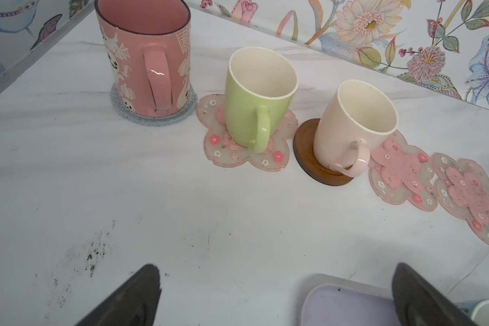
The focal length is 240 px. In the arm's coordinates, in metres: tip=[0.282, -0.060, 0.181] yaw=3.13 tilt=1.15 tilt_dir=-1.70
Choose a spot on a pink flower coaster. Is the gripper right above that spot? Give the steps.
Pink flower coaster: pixel (219, 152)
Spot straight below the gripper: (223, 319)
Gap right in the image ~ -0.028 m
Gap up in the image ~ 0.170 m
Image right, in the arm's axes = (cos(yaw), sin(yaw)) = (cos(3.13), sin(3.13)) = (-1.000, 0.012)
Image up, in the arm's axes = (-sin(yaw), cos(yaw)) = (-0.012, -1.000)
Move = gap right * image right + gap up * image up = -0.028 * (-1.000, 0.012) + 0.170 * (-0.012, -1.000) = (0.026, -0.170) m
Target = tip + move = (0.282, -0.060) + (0.026, -0.170) = (0.308, -0.230) m
Length of the move = sqrt(0.026**2 + (-0.170)**2) = 0.172 m
Lined up (within 0.02 m)? 0.172 >= 0.02, so no
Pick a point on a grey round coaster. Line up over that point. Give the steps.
Grey round coaster: pixel (152, 121)
Spot straight below the gripper: (223, 319)
Gap right in the image ~ -0.117 m
Gap up in the image ~ 0.195 m
Image right, in the arm's axes = (cos(yaw), sin(yaw)) = (cos(3.13), sin(3.13)) = (-1.000, 0.012)
Image up, in the arm's axes = (-sin(yaw), cos(yaw)) = (-0.012, -1.000)
Move = gap right * image right + gap up * image up = -0.117 * (-1.000, 0.012) + 0.195 * (-0.012, -1.000) = (0.115, -0.196) m
Target = tip + move = (0.282, -0.060) + (0.115, -0.196) = (0.397, -0.256) m
Length of the move = sqrt(0.115**2 + (-0.196)**2) = 0.227 m
Lined up before moving (within 0.02 m)? 0.227 >= 0.02, so no
